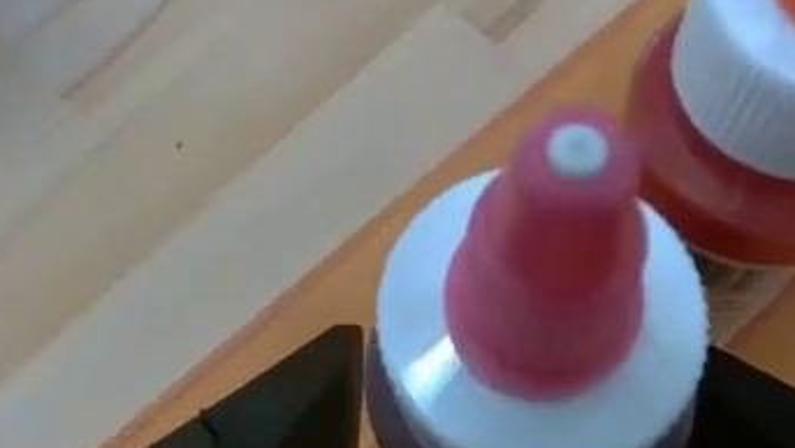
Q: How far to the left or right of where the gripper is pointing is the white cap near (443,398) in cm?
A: 0.9 cm left, roughly.
